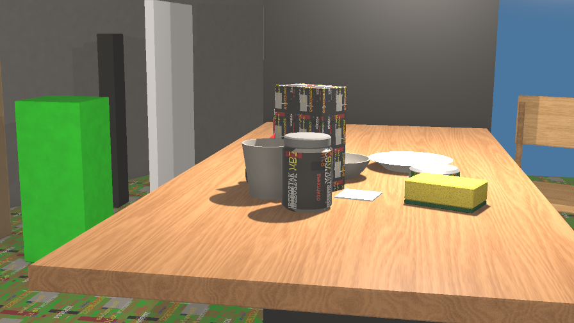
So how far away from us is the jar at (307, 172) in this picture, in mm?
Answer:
972 millimetres
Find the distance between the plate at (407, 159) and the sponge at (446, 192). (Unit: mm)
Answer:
375 millimetres
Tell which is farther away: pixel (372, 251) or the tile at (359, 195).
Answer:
The tile at (359, 195)
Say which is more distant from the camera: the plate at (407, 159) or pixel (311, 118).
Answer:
The plate at (407, 159)
